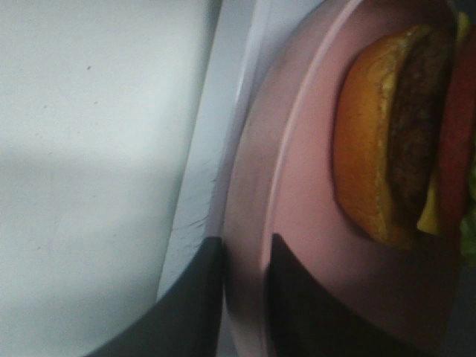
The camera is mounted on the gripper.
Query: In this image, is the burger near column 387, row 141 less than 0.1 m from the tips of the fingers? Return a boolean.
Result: true
